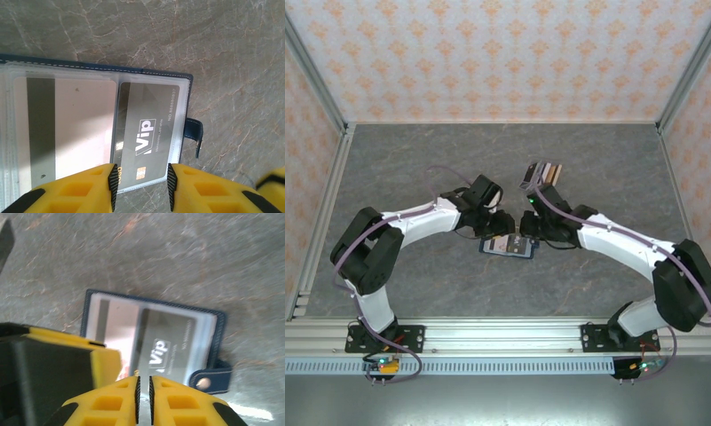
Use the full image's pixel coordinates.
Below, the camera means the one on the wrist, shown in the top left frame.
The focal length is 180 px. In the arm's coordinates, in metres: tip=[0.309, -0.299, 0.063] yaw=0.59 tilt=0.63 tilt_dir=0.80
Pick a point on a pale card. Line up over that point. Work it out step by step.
Pale card: at (76, 128)
Where the gripper would land: (111, 142)
Gap right in the image ~ -0.022 m
Gap up in the image ~ 0.016 m
Image right, in the arm's axes = (cos(yaw), sin(yaw)) = (cos(0.59), sin(0.59)) = (0.831, 0.556)
Image up, in the arm's axes = (-sin(yaw), cos(yaw)) = (-0.556, 0.831)
Move = gap right * image right + gap up * image up = -0.022 * (0.831, 0.556) + 0.016 * (-0.556, 0.831) = (-0.027, 0.001) m
Target = tip + move = (0.309, -0.299) + (-0.027, 0.001) = (0.282, -0.298) m
Length of the move = sqrt((-0.027)**2 + 0.001**2) = 0.027 m
Lined up before moving (within 0.02 m)? 0.027 >= 0.02, so no
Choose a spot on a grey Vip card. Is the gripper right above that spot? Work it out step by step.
Grey Vip card: at (147, 133)
Where the gripper would land: (111, 142)
Gap right in the image ~ 0.031 m
Gap up in the image ~ -0.001 m
Image right, in the arm's axes = (cos(yaw), sin(yaw)) = (cos(0.59), sin(0.59)) = (0.831, 0.556)
Image up, in the arm's axes = (-sin(yaw), cos(yaw)) = (-0.556, 0.831)
Move = gap right * image right + gap up * image up = 0.031 * (0.831, 0.556) + (-0.001) * (-0.556, 0.831) = (0.026, 0.016) m
Target = tip + move = (0.309, -0.299) + (0.026, 0.016) = (0.335, -0.283) m
Length of the move = sqrt(0.026**2 + 0.016**2) = 0.031 m
Lined up (within 0.02 m)? 0.031 >= 0.02, so no
